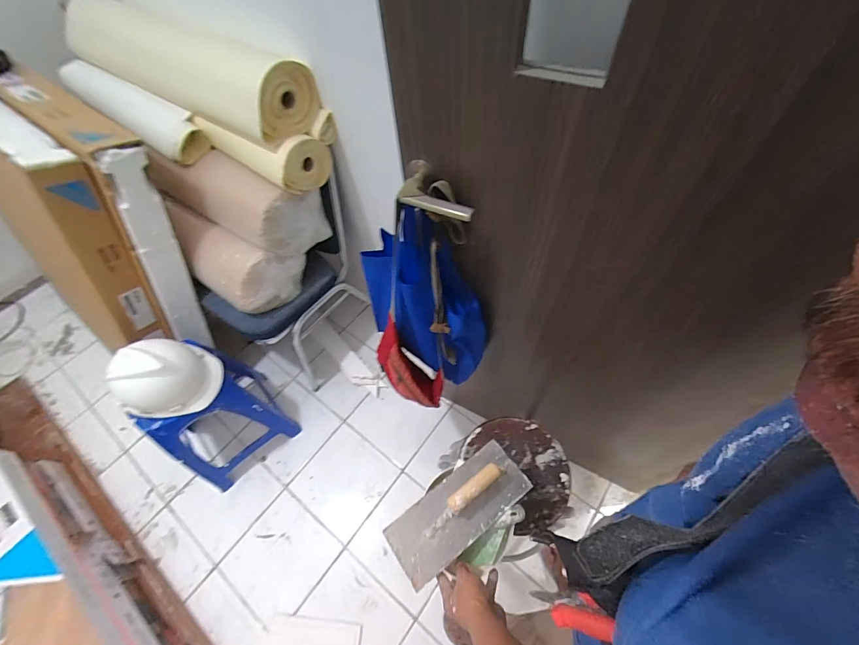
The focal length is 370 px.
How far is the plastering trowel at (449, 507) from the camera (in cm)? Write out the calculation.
Edges: (400, 565), (515, 463)
Actual span ≈ 26.6 cm
Span in pixels = sqrt((515 - 400)^2 + (565 - 463)^2) = 154 px
Depth = focal length * actual span / span in pixels = 370 * 26.6 / 154 = 63.9 cm
